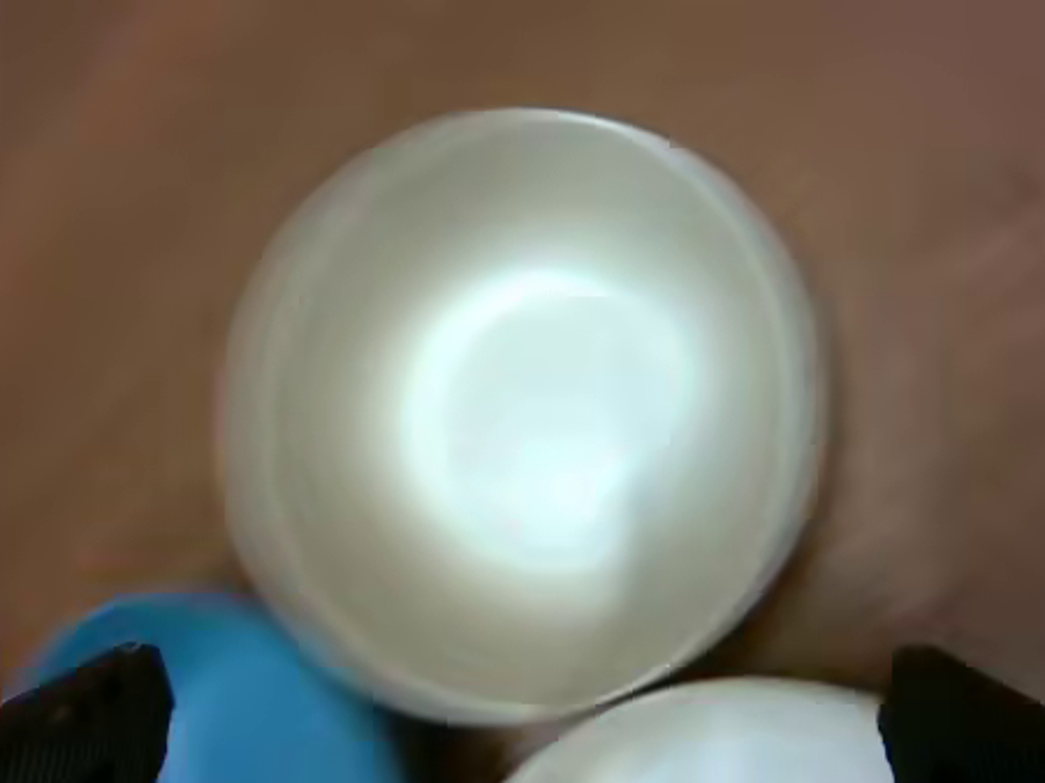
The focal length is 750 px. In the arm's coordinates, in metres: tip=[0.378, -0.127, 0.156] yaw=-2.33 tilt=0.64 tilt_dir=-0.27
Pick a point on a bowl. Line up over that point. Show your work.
Bowl: pixel (517, 438)
Going straight down, the gripper lands at: (680, 578)
Gap right in the image: about -0.057 m
Gap up in the image: about 0.048 m
Image right, in the arm's axes = (cos(yaw), sin(yaw)) = (cos(-2.33), sin(-2.33)) = (-0.688, -0.725)
Image up, in the arm's axes = (-sin(yaw), cos(yaw)) = (0.725, -0.688)
Move = gap right * image right + gap up * image up = -0.057 * (-0.688, -0.725) + 0.048 * (0.725, -0.688) = (0.074, 0.008) m
Goal = tip + move = (0.378, -0.127) + (0.074, 0.008) = (0.452, -0.119) m
Distance to move = sqrt(0.074^2 + 0.008^2) = 0.074 m
Lined up before the move (within 0.02 m)? 0.074 >= 0.02, so no
